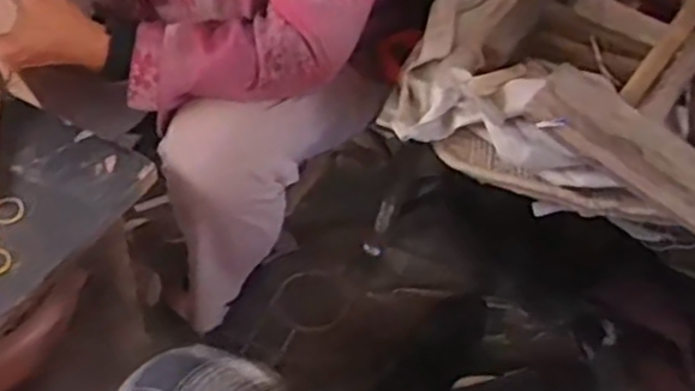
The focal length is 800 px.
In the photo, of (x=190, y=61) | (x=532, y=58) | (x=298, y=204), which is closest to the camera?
(x=190, y=61)

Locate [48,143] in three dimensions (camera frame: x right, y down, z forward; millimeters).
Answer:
(-300, -52, 790)

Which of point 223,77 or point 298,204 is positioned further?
point 298,204

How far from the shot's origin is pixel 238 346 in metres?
1.208

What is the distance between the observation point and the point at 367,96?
0.958 m

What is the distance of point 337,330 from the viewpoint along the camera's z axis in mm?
1142

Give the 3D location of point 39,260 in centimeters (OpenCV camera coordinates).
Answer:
(-27.2, 5.8, 69.3)

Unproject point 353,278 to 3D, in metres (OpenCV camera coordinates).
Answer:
(0.009, 0.131, 1.244)

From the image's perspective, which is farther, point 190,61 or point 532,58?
point 532,58

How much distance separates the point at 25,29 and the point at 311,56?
26.6 cm

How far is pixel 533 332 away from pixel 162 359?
75.5 centimetres

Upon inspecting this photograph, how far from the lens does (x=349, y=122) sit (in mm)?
953

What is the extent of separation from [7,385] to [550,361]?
74.9 cm

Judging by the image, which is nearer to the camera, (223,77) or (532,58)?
(223,77)

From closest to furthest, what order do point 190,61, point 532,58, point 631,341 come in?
point 190,61 < point 532,58 < point 631,341

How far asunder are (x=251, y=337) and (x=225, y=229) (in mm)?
410

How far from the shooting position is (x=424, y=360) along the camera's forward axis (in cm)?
111.1

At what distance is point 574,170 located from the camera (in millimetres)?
758

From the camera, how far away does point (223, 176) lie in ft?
2.597

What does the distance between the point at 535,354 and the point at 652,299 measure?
17.7cm

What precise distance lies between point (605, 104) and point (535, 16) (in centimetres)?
19.8

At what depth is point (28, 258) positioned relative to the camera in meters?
0.695

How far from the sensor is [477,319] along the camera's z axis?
1148 mm
